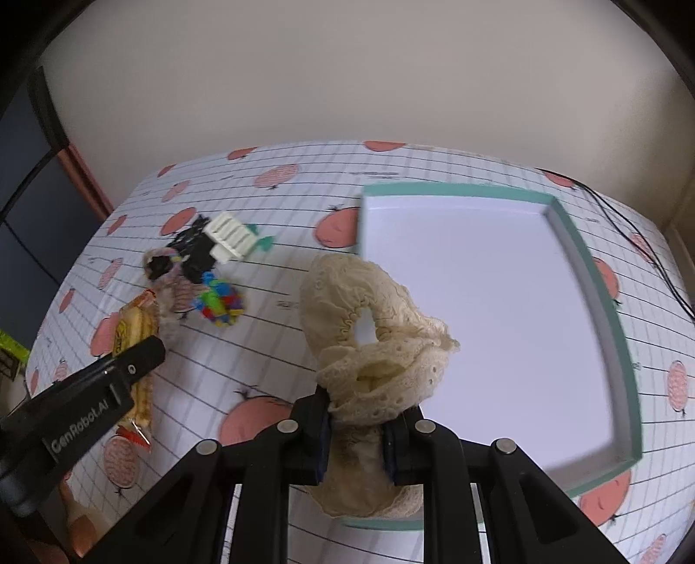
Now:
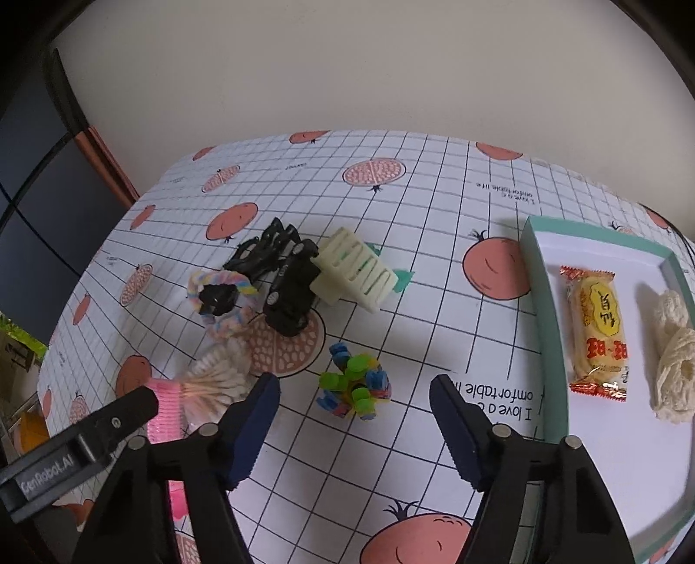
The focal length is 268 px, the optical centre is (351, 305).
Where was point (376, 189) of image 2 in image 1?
[273, 188]
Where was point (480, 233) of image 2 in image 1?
[337, 206]
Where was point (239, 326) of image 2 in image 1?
[169, 280]
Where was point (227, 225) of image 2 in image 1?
[175, 224]
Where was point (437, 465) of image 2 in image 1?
[271, 358]
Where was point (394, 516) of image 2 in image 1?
[241, 396]
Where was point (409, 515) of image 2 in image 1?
[251, 396]
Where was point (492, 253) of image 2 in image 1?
[341, 218]
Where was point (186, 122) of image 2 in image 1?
[153, 143]
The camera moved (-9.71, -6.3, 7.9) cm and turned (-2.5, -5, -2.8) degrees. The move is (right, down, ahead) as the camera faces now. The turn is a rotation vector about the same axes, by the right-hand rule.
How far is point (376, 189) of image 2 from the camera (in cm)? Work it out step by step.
Same point in image 1: (273, 188)
Lens distortion: too large to triangulate
Estimated depth ≈ 25.8 cm
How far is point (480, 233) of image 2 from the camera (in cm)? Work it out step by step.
Same point in image 1: (337, 206)
Lens distortion: too large to triangulate
Estimated depth ≈ 20.6 cm
